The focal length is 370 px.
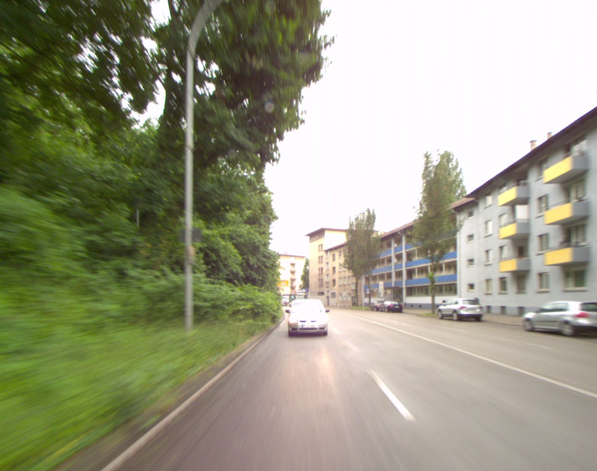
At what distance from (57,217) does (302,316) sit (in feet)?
31.1

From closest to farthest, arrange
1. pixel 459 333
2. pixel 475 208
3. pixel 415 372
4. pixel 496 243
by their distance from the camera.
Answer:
pixel 415 372
pixel 459 333
pixel 496 243
pixel 475 208

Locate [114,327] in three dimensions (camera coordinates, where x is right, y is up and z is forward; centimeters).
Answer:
(-410, -208, 827)

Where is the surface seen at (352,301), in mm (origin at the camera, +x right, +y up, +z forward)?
(11164, -13404, 73354)

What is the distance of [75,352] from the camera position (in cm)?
558

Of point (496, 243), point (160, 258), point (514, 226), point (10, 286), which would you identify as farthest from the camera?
point (496, 243)

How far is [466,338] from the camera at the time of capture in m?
15.7

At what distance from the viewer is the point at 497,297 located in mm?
32062

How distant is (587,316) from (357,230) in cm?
4952

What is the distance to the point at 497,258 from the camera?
32787mm

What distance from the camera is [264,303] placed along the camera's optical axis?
17.1 m

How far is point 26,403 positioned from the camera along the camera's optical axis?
383cm

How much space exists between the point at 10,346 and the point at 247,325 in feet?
28.9

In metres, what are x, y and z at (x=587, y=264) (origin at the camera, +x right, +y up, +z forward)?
(16.87, -1.71, 21.22)

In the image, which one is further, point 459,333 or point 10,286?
point 459,333

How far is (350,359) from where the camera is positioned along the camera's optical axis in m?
10.5

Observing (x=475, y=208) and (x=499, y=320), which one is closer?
(x=499, y=320)

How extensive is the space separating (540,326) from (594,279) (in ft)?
26.0

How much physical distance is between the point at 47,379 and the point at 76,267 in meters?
7.42

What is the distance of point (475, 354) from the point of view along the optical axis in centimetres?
1093

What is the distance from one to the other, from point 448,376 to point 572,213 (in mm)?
19555

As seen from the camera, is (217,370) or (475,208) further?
(475,208)

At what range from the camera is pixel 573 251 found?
21582mm
